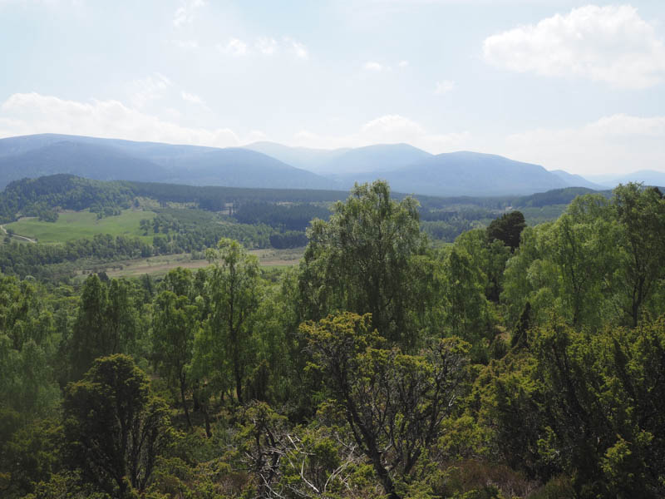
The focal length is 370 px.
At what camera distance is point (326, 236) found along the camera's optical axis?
22672mm

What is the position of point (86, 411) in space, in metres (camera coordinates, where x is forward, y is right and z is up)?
(13.05, -8.62, -5.68)

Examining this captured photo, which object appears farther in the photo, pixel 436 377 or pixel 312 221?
pixel 312 221

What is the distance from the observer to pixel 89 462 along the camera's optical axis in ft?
41.9

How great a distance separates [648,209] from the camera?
73.6ft

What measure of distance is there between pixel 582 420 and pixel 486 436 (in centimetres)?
313

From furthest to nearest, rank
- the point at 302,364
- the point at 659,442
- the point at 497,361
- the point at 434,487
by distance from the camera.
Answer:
the point at 302,364
the point at 497,361
the point at 434,487
the point at 659,442

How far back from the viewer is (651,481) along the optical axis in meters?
9.58

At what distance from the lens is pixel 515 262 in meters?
37.7

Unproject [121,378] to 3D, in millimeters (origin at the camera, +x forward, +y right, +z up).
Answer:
(13609, -7712, -4731)

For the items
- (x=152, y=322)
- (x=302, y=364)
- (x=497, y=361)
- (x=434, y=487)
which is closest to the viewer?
(x=434, y=487)

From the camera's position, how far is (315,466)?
11.3m

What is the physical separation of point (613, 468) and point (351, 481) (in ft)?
21.9

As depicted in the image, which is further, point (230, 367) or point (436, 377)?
point (230, 367)

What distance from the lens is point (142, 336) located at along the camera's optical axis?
31719mm

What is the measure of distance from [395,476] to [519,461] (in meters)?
4.99

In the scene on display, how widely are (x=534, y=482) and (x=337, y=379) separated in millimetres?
7343

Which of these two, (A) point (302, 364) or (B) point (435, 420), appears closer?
(B) point (435, 420)

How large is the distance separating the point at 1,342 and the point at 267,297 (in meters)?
15.1

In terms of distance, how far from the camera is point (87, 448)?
41.9ft

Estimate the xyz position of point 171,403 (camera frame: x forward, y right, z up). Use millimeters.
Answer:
(25000, -10814, -10367)

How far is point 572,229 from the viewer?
25.8m

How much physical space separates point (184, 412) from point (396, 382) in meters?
23.5
